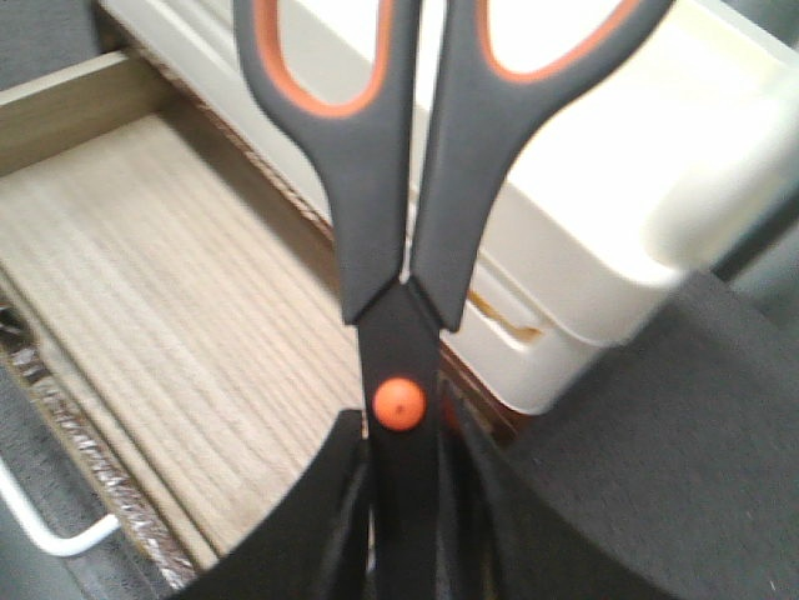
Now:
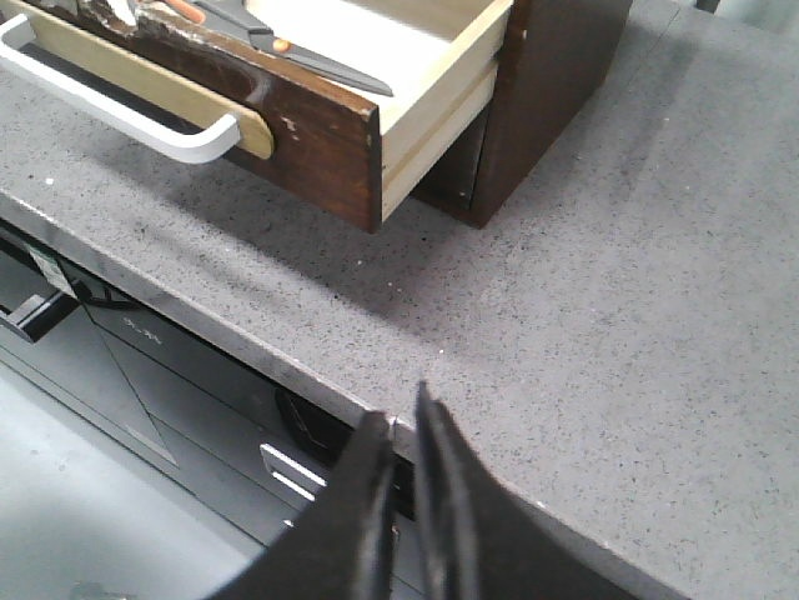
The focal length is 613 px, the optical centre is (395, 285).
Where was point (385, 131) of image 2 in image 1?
out of view
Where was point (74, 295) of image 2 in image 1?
out of view
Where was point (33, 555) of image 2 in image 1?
out of view
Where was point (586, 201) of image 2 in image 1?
hidden
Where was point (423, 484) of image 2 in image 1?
on the gripper
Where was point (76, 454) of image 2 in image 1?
out of view
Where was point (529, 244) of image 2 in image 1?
hidden
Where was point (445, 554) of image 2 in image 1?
on the gripper
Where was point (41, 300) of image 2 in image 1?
out of view
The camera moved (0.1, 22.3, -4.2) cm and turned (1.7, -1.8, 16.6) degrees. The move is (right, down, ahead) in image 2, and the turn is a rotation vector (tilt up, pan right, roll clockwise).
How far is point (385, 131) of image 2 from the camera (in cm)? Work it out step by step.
In image 1: out of view, so can't triangulate
Depth ≈ 27.9 cm
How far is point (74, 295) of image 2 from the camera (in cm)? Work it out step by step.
In image 1: out of view, so can't triangulate
Depth ≈ 64.7 cm
